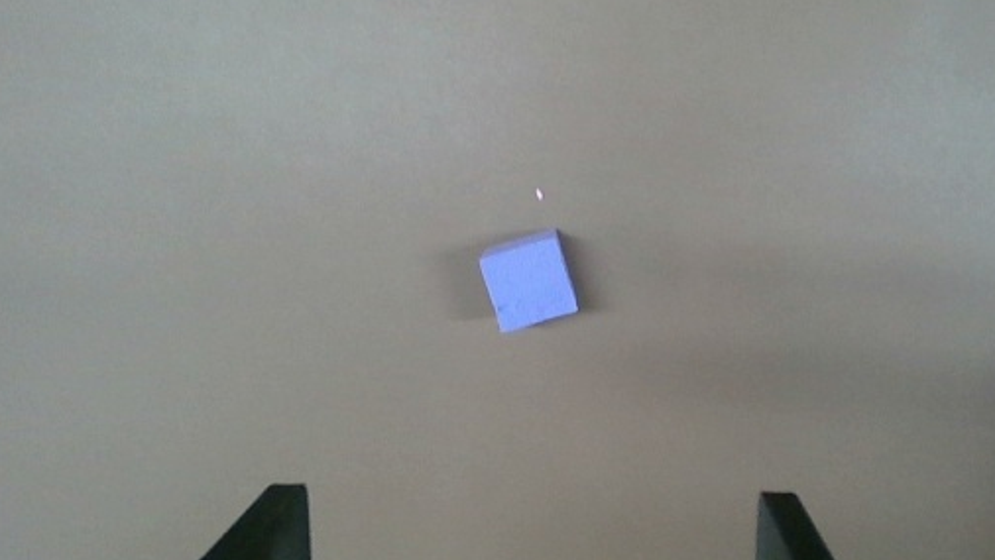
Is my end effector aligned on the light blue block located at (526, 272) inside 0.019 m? No.
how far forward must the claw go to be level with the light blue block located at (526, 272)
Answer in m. Along the gripper's pointing direction, the light blue block located at (526, 272) lies ahead of the fingertips by 0.417 m.
